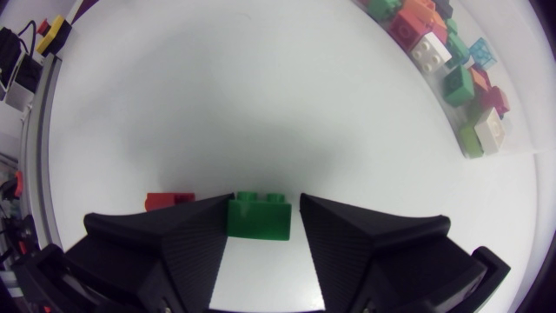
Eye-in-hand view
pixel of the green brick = 259,220
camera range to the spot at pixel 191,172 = 0.129 m.
